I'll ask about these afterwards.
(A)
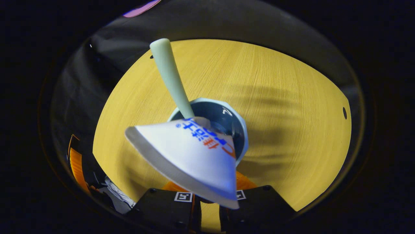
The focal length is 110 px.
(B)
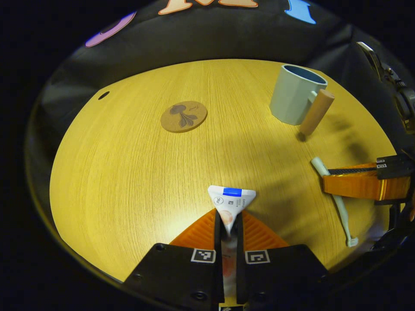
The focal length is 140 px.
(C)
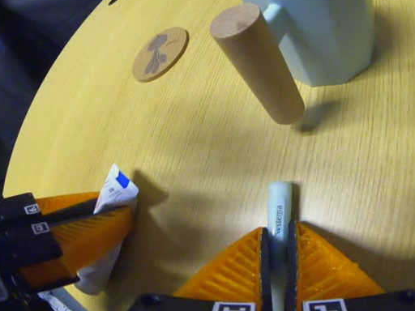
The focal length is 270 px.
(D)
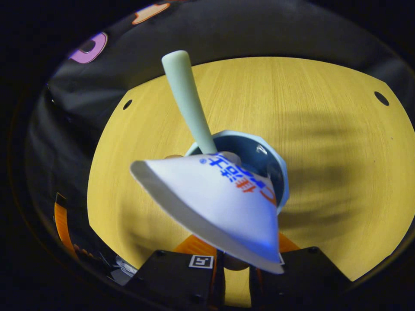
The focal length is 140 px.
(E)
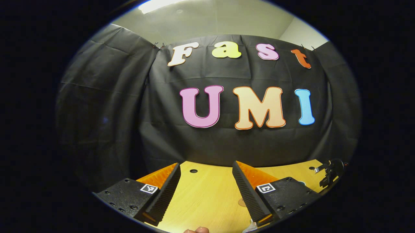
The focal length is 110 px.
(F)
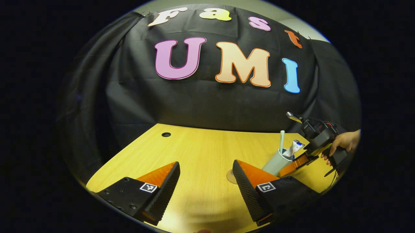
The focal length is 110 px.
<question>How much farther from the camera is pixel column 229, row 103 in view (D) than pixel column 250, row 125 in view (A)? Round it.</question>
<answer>5 cm.</answer>
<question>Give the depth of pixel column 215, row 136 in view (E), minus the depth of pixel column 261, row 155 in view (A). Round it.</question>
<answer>46 cm.</answer>
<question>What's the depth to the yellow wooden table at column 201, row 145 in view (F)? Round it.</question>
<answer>49 cm.</answer>
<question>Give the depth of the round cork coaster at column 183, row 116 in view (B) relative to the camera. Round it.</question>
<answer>23 cm.</answer>
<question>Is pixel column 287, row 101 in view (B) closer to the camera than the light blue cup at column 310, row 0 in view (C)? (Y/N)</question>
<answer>N.</answer>
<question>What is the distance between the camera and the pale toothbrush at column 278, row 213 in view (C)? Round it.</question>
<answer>14 cm.</answer>
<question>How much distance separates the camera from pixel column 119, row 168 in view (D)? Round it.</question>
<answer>34 cm.</answer>
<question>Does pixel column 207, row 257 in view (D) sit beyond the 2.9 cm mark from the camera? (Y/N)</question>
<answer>Y.</answer>
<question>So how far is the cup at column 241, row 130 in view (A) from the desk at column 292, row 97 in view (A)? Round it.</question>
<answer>24 cm.</answer>
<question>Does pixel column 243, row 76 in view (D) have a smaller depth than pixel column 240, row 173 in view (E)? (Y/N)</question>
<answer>N.</answer>
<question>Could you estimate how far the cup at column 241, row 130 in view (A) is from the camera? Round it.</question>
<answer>10 cm.</answer>
